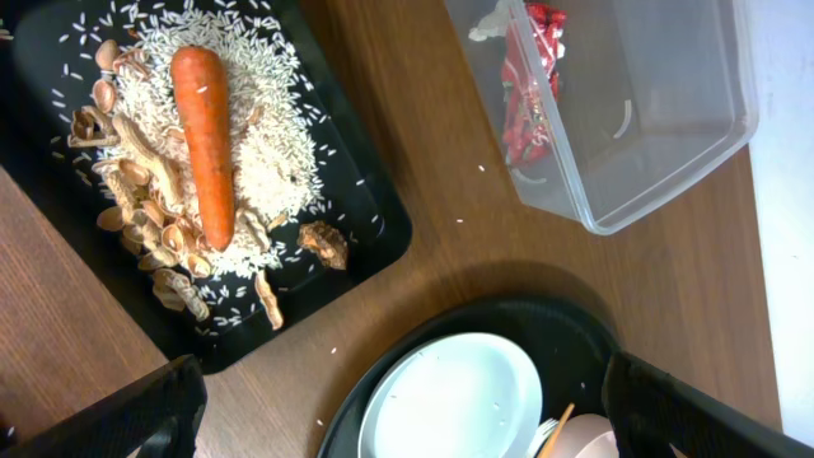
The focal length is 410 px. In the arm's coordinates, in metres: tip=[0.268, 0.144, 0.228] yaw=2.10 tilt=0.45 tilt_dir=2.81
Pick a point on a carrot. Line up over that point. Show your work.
Carrot: pixel (196, 68)
Spot straight below the gripper: (299, 225)
Error right in the picture: about -0.060 m
Error up in the picture: about 0.103 m
Picture right, in the arm's axes = (cos(yaw), sin(yaw)) = (cos(2.10), sin(2.10)) = (-0.505, 0.863)
Picture up, in the arm's axes = (-sin(yaw), cos(yaw)) = (-0.863, -0.505)
Move = error right * picture right + error up * picture up = -0.060 * (-0.505, 0.863) + 0.103 * (-0.863, -0.505) = (-0.059, -0.104) m
Target = tip + move = (0.268, 0.144) + (-0.059, -0.104) = (0.209, 0.040) m
Distance to move = sqrt((-0.059)^2 + (-0.104)^2) = 0.120 m
Lined up before moving (within 0.02 m)? 0.120 >= 0.02, so no
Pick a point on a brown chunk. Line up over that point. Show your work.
Brown chunk: pixel (321, 241)
Spot straight below the gripper: (299, 225)
Error right in the picture: about 0.014 m
Error up in the picture: about -0.010 m
Picture right, in the arm's axes = (cos(yaw), sin(yaw)) = (cos(2.10), sin(2.10)) = (-0.505, 0.863)
Picture up, in the arm's axes = (-sin(yaw), cos(yaw)) = (-0.863, -0.505)
Move = error right * picture right + error up * picture up = 0.014 * (-0.505, 0.863) + (-0.010) * (-0.863, -0.505) = (0.002, 0.017) m
Target = tip + move = (0.268, 0.144) + (0.002, 0.017) = (0.270, 0.161) m
Distance to move = sqrt(0.002^2 + 0.017^2) = 0.017 m
Lined up before moving (within 0.02 m)? 0.017 < 0.02, so yes
